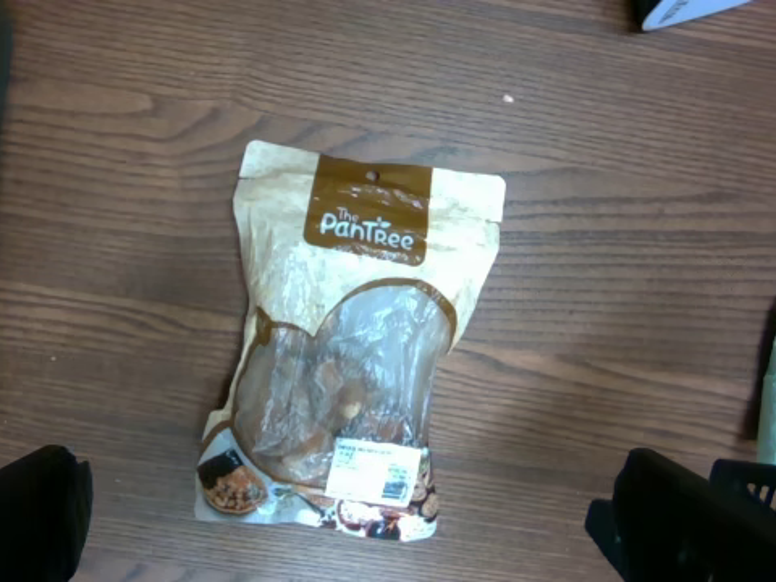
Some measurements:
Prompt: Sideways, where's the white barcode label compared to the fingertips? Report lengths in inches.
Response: right: 0.8

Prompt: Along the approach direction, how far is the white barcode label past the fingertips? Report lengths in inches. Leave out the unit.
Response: 5.9

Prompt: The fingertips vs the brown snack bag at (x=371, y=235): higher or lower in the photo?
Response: lower

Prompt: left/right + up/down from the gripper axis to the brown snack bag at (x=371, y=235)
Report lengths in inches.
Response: right: 0.7 / down: 1.1

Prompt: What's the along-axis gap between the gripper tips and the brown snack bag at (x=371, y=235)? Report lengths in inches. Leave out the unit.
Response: 8.3

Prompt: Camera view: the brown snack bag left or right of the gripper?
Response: right

